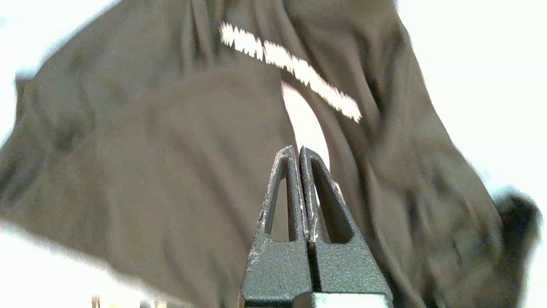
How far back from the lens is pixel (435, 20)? It's roughly 218 millimetres from the lens.
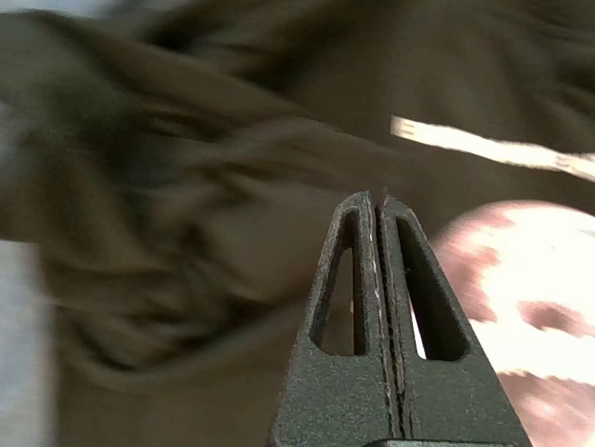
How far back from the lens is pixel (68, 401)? It's roughly 210 millimetres from the lens.
